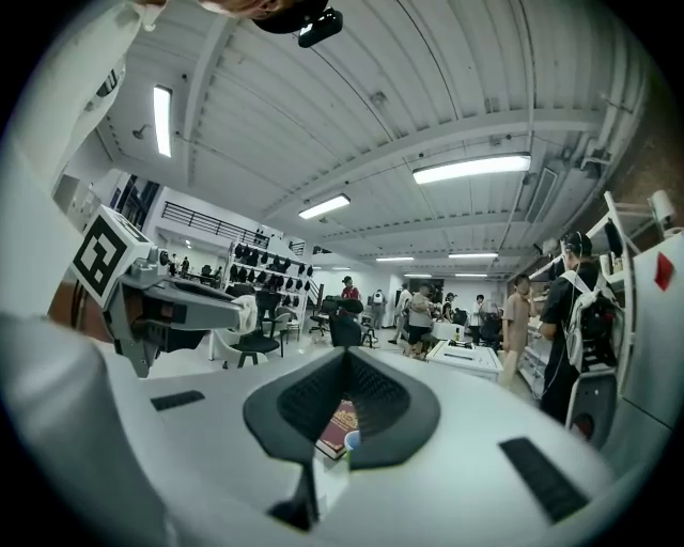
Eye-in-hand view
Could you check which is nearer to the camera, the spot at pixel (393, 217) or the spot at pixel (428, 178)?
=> the spot at pixel (428, 178)
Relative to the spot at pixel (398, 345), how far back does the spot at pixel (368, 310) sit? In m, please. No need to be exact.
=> I'd say 1.0 meters.
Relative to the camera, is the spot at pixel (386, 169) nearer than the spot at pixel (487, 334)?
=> yep
